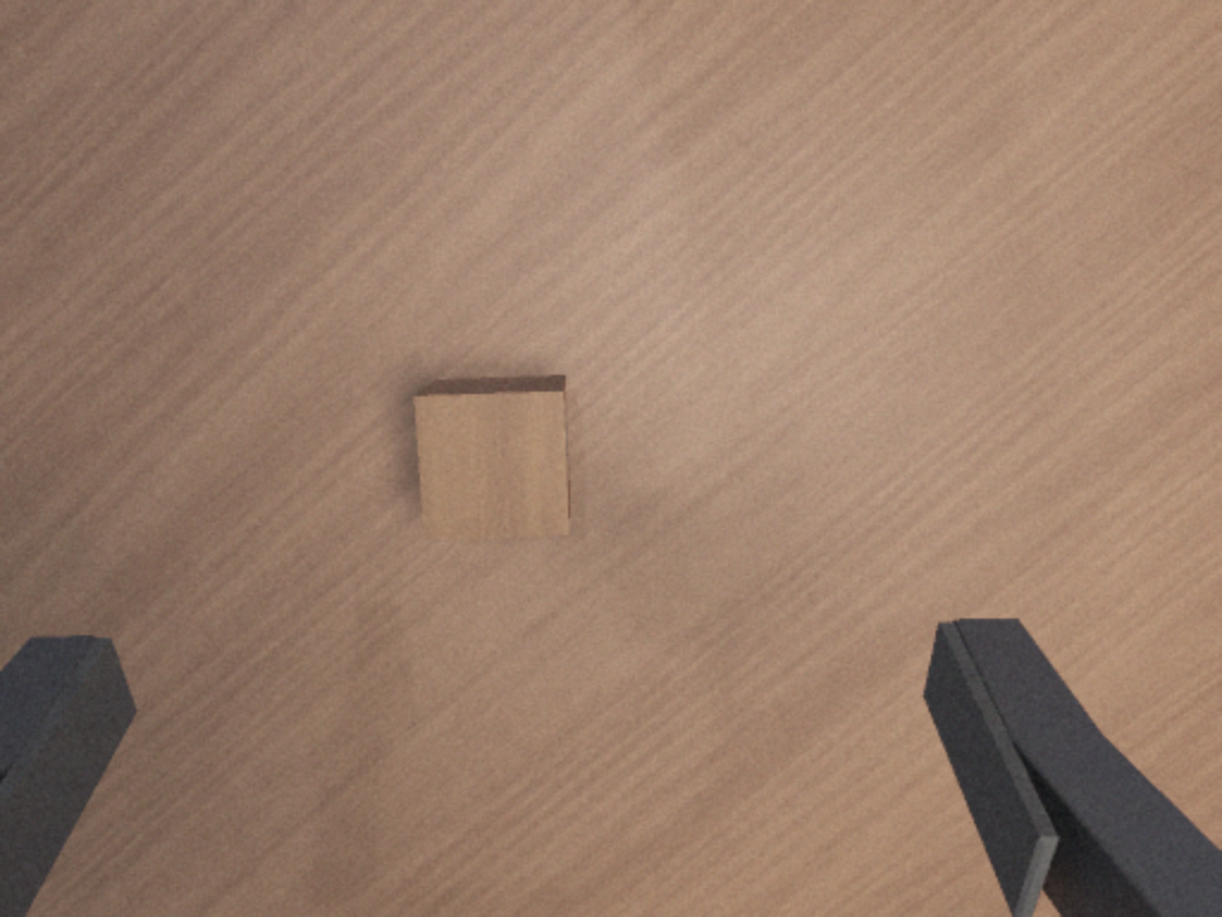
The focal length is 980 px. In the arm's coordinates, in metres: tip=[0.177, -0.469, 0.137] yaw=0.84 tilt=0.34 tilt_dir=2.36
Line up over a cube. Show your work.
Cube: pixel (495, 457)
Going straight down, the gripper lands at: (549, 503)
Offset right in the image ≈ -0.012 m
Offset up in the image ≈ 0.011 m
Image right, in the arm's axes = (cos(yaw), sin(yaw)) = (cos(0.84), sin(0.84)) = (0.667, 0.745)
Image up, in the arm's axes = (-sin(yaw), cos(yaw)) = (-0.745, 0.667)
Move = offset right · image right + offset up · image up = -0.012 · (0.667, 0.745) + 0.011 · (-0.745, 0.667) = (-0.016, -0.002) m
Target = tip + move = (0.177, -0.469) + (-0.016, -0.002) = (0.161, -0.471) m
Length of the move = √((-0.016)² + (-0.002)²) = 0.016 m
Lined up before moving (within 0.02 m)? 0.016 < 0.02, so yes
